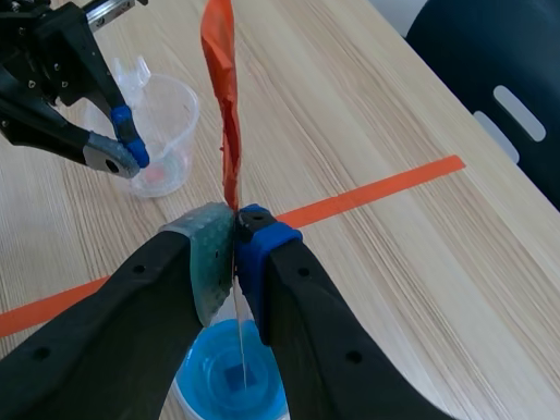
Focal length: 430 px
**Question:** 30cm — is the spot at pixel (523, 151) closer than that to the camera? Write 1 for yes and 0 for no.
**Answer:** 0

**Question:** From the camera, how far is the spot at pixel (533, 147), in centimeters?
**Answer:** 62.3cm

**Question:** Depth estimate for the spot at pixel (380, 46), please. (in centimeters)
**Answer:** 59.8cm

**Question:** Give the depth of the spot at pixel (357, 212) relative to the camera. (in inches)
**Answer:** 17.6in

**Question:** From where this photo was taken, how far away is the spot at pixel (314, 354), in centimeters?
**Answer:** 6.8cm

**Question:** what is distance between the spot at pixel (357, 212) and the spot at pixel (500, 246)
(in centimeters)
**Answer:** 15.5cm

